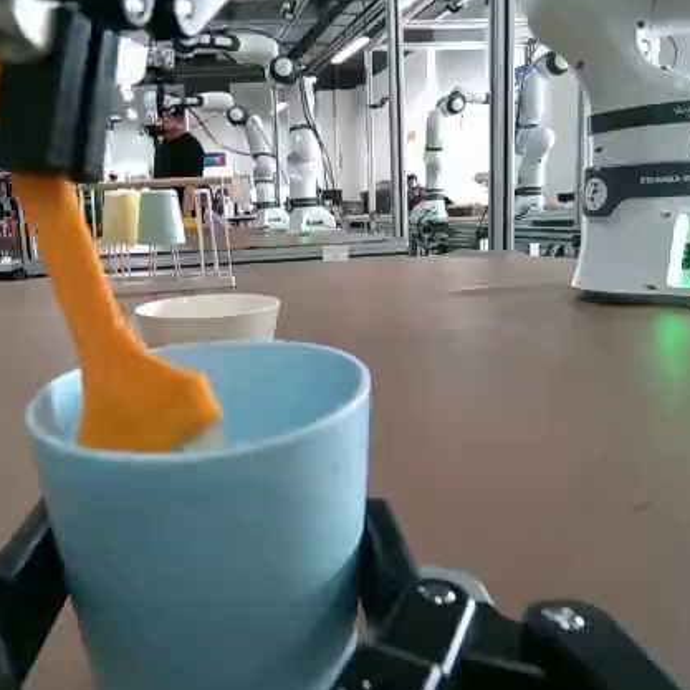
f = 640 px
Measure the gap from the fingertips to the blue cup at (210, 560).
~5.3cm
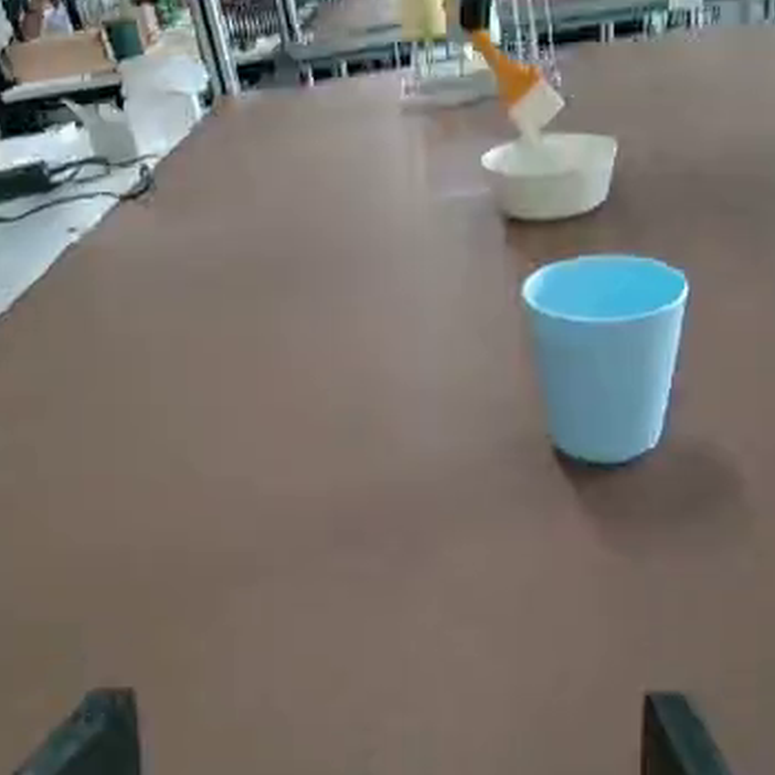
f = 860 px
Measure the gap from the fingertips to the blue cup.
~25.4cm
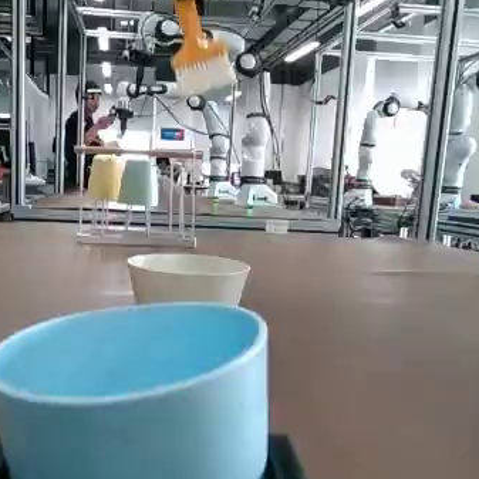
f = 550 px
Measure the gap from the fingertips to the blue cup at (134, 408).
~6.0cm
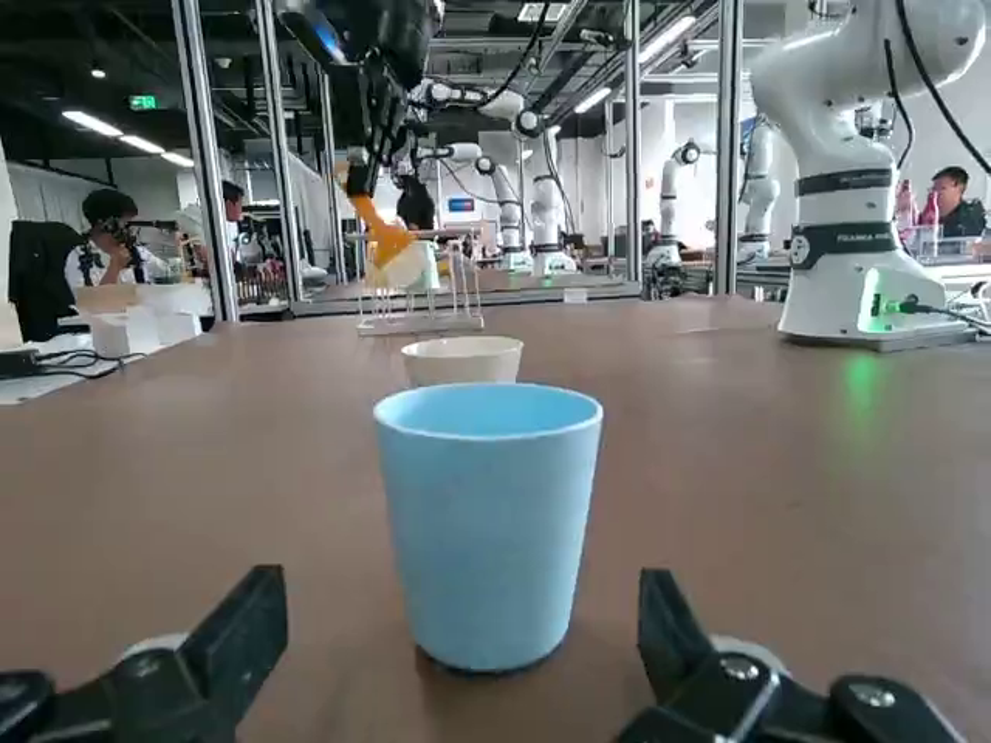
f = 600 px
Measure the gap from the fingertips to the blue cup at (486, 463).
~3.2cm
